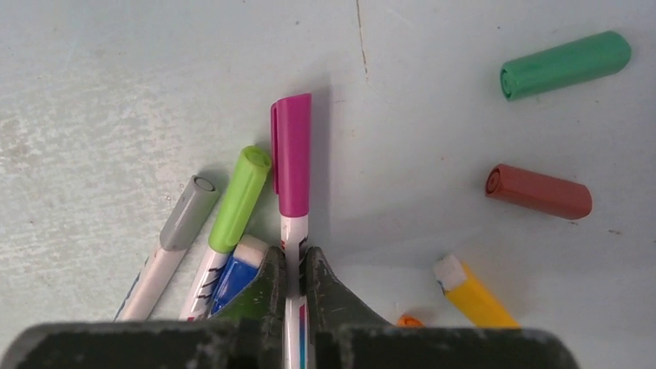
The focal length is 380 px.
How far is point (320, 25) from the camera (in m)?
0.120
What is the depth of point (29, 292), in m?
0.180
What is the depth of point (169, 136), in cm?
14.1
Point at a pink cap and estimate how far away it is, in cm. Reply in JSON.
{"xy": [289, 110], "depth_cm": 11.9}
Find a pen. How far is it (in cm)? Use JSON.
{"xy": [186, 219], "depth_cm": 14.2}
